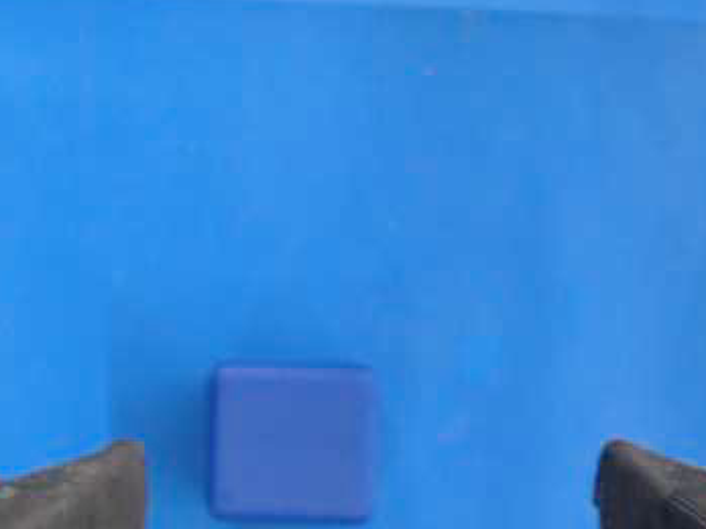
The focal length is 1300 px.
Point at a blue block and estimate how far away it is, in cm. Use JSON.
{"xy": [291, 442], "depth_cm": 29.8}
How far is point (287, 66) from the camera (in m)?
0.341
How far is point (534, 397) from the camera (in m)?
0.344
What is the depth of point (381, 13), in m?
0.341
